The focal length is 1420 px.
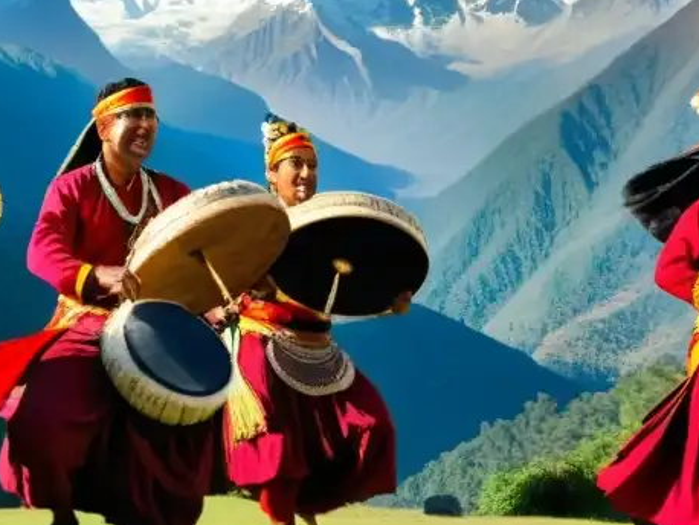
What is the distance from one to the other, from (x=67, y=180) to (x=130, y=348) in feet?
2.82

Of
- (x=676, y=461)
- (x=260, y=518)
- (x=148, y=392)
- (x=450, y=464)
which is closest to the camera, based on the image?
(x=148, y=392)

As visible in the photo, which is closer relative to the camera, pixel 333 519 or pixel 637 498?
pixel 637 498

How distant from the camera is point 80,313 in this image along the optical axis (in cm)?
536

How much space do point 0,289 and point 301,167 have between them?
229 ft

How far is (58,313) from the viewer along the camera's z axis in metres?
5.53

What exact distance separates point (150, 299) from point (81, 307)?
14.0 inches

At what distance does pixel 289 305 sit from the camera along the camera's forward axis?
6768mm

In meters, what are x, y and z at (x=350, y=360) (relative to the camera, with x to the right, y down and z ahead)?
(0.00, 0.46, 6.83)

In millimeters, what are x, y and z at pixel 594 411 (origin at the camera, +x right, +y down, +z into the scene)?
(11094, 6713, 66589)

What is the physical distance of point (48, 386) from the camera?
16.3 ft

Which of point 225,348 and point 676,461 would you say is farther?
point 676,461

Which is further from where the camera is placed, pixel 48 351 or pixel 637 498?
pixel 637 498

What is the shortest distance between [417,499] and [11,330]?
21.6 meters

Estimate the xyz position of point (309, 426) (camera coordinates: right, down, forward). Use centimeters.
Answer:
(-19, 76, 669)

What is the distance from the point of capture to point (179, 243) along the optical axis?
5124 millimetres

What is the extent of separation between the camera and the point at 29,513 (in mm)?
8789

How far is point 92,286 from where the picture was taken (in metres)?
5.16

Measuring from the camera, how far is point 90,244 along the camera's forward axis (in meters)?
5.50

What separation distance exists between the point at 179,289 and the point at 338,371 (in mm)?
1510

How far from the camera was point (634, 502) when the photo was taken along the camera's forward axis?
20.0 feet

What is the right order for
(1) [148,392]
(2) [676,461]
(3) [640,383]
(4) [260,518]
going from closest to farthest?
(1) [148,392] → (2) [676,461] → (4) [260,518] → (3) [640,383]

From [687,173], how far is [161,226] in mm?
2413
